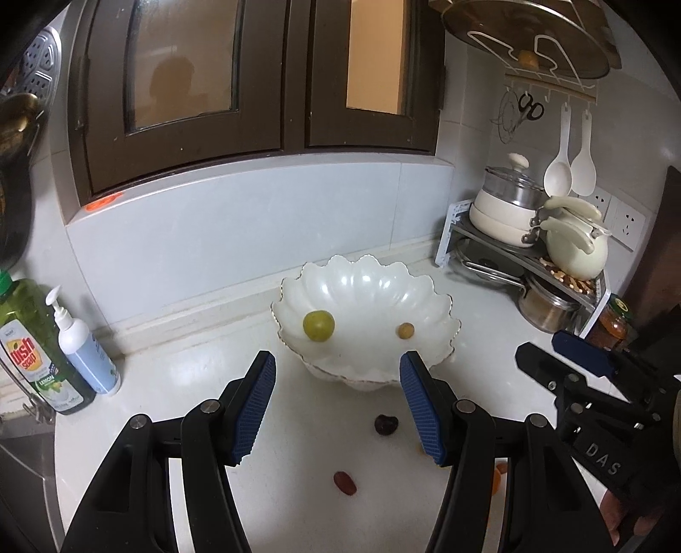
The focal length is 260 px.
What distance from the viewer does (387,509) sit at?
0.211 meters

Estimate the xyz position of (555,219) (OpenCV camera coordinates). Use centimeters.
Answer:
(41.1, -13.1, 35.7)

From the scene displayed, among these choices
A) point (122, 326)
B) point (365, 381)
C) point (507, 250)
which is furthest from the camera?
point (507, 250)

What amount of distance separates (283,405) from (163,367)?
8.31 inches

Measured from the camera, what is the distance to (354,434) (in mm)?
293

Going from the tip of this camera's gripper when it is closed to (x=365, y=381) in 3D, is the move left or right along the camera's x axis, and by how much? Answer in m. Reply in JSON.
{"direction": "right", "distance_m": 0.030}

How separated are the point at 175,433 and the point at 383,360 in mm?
345

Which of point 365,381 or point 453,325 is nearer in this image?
point 365,381

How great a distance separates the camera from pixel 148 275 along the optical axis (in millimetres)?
327

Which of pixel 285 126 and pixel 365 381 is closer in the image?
pixel 365 381

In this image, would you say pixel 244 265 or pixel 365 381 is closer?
pixel 365 381

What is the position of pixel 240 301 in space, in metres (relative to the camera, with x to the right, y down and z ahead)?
(-0.169, 0.023, 0.433)

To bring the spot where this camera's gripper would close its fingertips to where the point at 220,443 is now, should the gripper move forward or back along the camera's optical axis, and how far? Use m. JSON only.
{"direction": "back", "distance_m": 0.069}

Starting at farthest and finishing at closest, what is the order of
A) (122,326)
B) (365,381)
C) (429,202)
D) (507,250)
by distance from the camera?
(429,202) > (507,250) > (122,326) > (365,381)

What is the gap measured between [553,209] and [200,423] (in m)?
0.615

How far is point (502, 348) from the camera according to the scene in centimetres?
41.3

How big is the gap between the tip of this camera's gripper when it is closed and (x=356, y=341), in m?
0.287

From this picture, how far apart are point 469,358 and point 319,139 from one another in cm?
46.8

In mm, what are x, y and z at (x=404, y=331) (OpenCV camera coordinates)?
(107, 68, 409)

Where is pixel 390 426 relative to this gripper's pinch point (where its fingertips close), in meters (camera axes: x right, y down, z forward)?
(0.063, 0.133, 0.153)

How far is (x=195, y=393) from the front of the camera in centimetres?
31.6

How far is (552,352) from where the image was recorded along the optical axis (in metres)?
0.394

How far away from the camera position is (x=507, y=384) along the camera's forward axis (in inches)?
13.64

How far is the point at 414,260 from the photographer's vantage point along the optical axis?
2.074ft

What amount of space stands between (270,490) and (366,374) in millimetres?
205

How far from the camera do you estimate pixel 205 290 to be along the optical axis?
0.399 meters

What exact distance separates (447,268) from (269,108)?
545 millimetres
